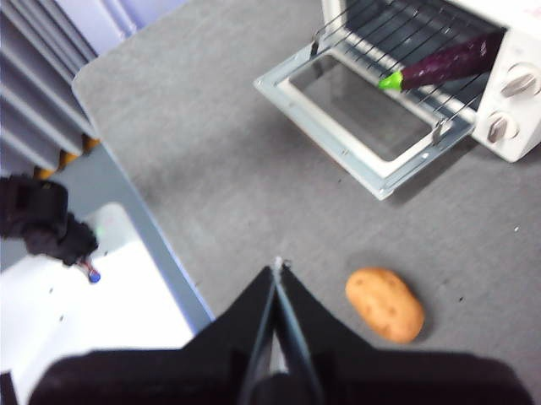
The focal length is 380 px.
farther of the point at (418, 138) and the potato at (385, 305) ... The point at (418, 138).
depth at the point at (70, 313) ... 531 millimeters.
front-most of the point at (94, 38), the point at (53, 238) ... The point at (53, 238).
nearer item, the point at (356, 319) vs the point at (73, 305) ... The point at (356, 319).
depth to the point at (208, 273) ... 520 millimeters.
